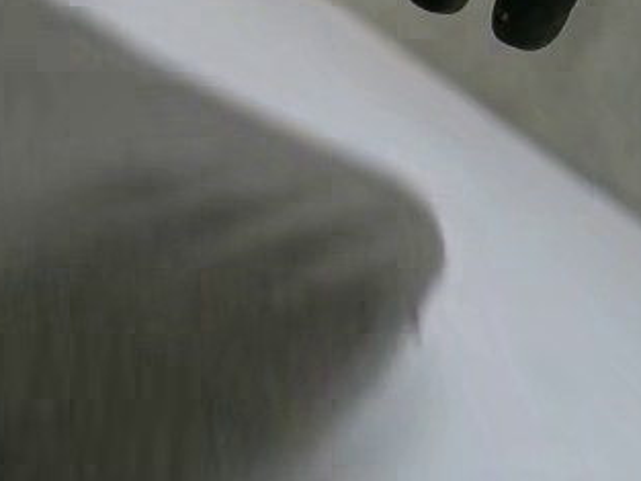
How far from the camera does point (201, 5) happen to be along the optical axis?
55.0cm

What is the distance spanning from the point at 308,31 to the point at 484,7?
15.6cm

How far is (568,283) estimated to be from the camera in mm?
443

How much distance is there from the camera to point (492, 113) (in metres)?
0.690

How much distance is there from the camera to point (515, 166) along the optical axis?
595 millimetres

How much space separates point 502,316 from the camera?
364 millimetres

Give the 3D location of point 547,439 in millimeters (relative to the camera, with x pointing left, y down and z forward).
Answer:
(-78, 69, 297)

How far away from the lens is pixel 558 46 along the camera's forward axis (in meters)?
0.659

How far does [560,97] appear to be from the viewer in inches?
26.12

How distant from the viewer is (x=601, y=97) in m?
0.650

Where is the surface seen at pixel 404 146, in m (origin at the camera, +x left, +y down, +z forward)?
(-0.050, -0.058, 0.510)

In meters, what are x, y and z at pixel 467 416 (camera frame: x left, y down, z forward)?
(-0.048, 0.059, 0.281)

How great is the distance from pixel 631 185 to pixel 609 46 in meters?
0.106

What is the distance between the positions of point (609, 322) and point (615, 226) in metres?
0.193

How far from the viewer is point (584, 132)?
0.659 meters
